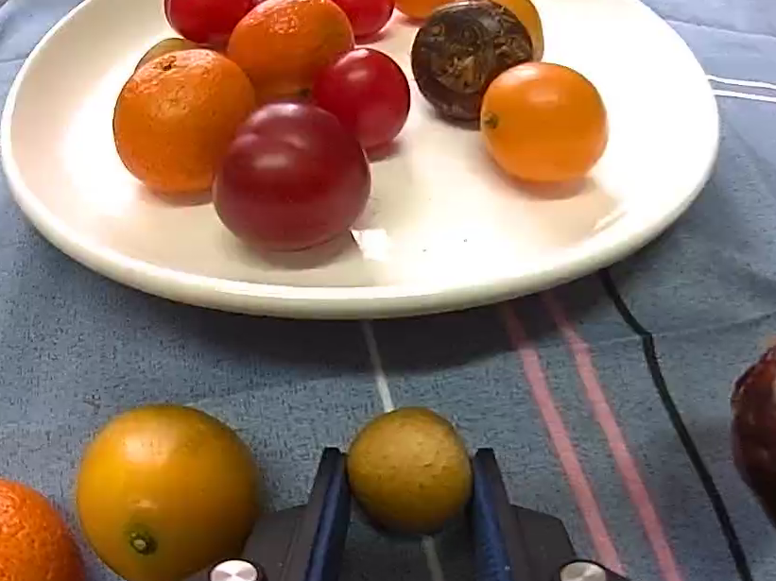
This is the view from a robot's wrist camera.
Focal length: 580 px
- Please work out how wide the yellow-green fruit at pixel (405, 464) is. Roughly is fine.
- 23 millimeters.
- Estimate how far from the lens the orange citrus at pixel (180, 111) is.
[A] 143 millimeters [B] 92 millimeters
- A
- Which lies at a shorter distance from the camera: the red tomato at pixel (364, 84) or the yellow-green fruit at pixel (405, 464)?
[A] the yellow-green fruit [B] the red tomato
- A
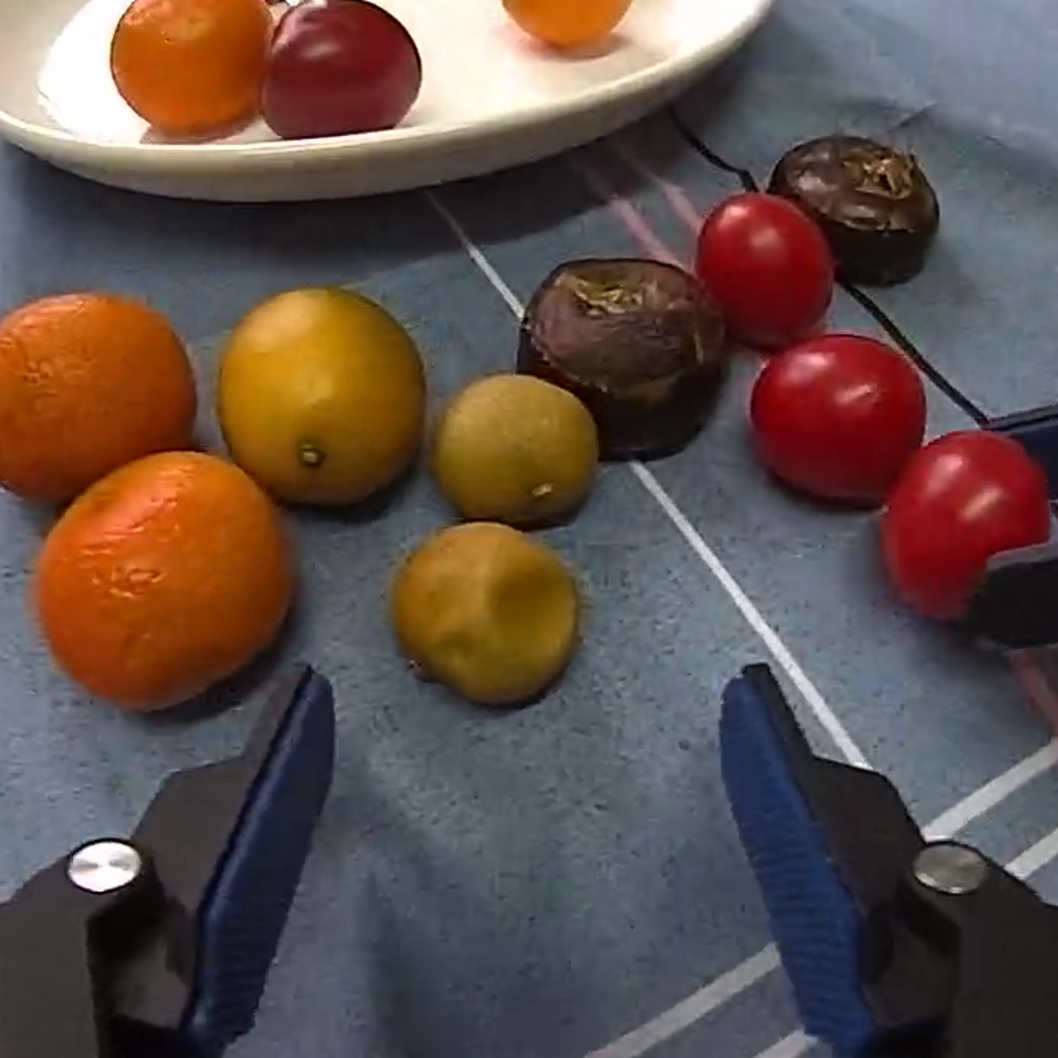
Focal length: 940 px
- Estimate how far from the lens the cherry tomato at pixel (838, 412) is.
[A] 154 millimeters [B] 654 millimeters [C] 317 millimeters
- A
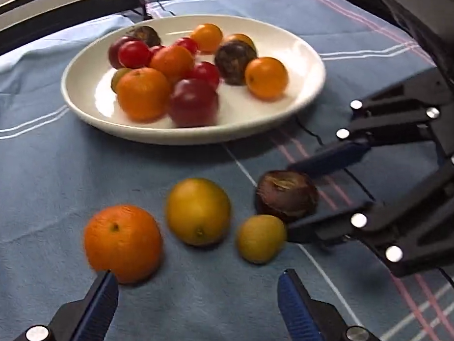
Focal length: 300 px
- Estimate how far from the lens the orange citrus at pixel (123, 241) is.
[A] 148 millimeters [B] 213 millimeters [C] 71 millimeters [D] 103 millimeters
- A
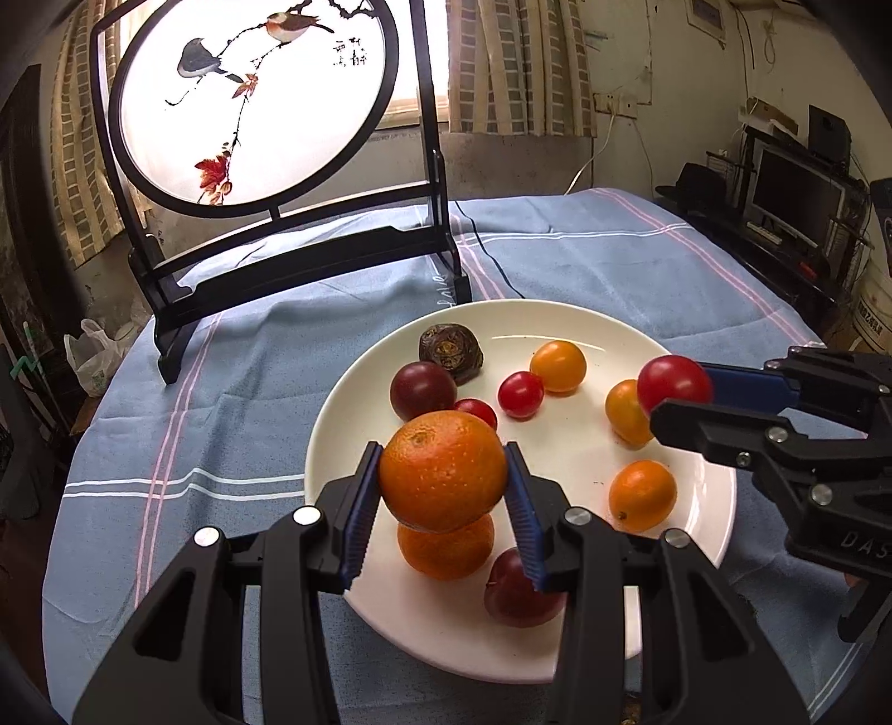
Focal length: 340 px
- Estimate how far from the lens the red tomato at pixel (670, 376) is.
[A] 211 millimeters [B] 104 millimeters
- B
